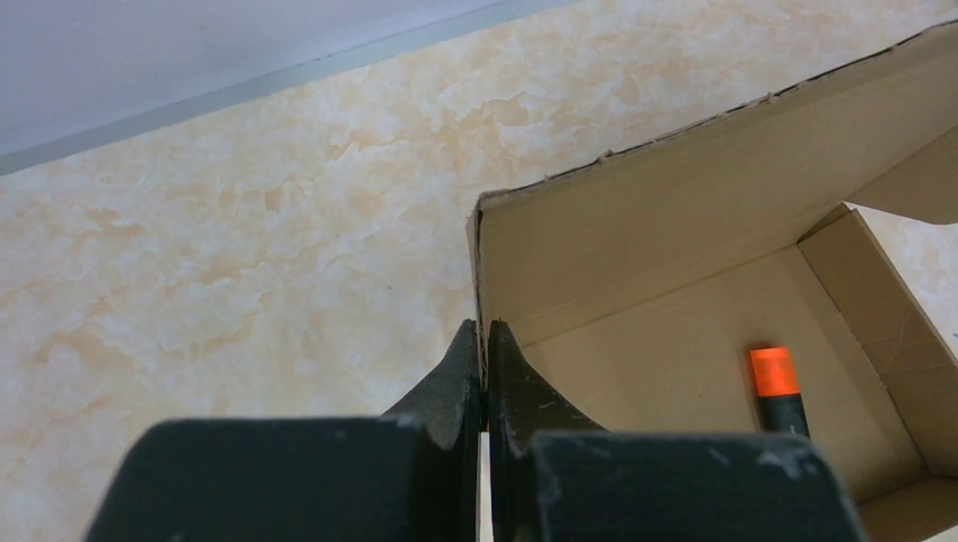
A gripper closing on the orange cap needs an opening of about twenty-five millimetres.
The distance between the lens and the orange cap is three hundred thirty-five millimetres.
